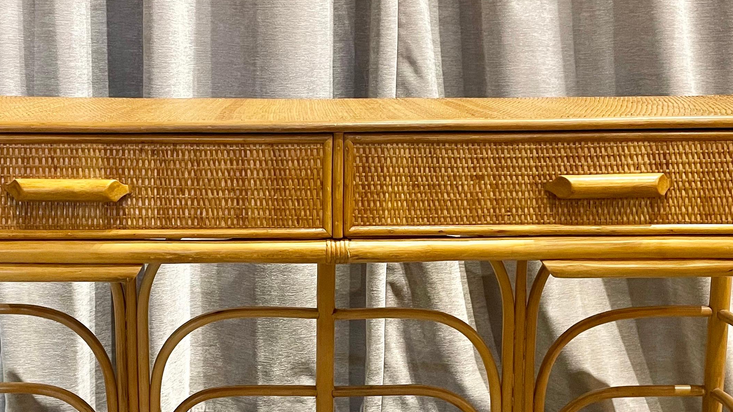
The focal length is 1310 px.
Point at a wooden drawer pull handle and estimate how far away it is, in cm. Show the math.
Pixel: (609, 185)
Edges: (546, 188), (668, 184)
Size in the image = sqrt((668 - 546)**2 + (188 - 184)**2) = 122 px
Real size ~ 14.0 cm
Distance from the camera = focal length * real size / size in the image = 1310 * 14.0 / 122 = 150.3 cm
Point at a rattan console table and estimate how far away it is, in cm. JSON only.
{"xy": [330, 221], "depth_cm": 150.7}
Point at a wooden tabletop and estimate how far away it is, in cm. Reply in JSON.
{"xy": [304, 112], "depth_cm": 158.3}
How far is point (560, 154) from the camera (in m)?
1.494
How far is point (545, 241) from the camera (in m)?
1.512
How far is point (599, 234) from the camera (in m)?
1.518
